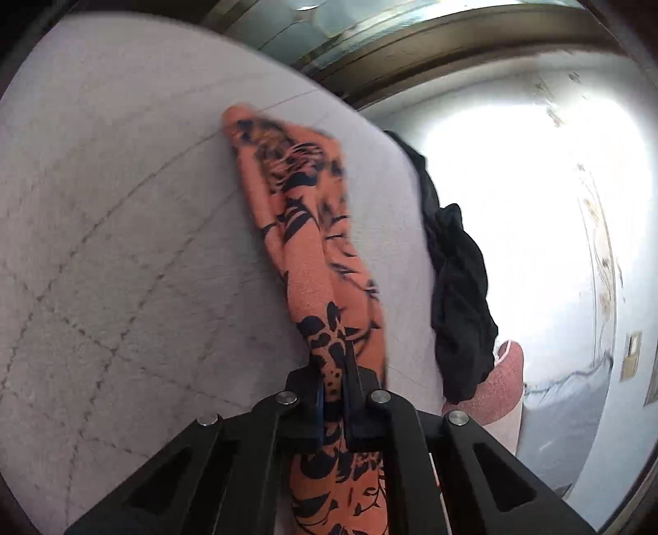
(1) Can you tell how far the surface at <333, 109> is from the camera, in inches?
Solution: 9.8
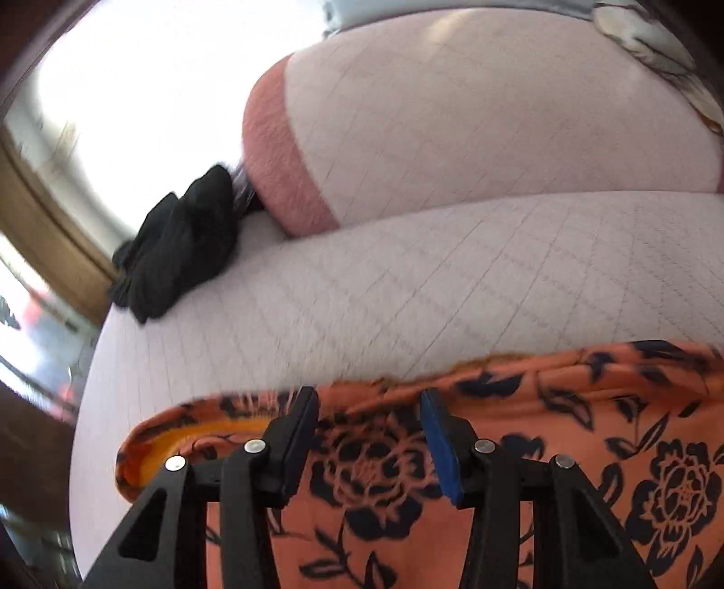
(2) Can you tell how far the surface at <405, 238> is from the camera, in inches?
Solution: 9.4
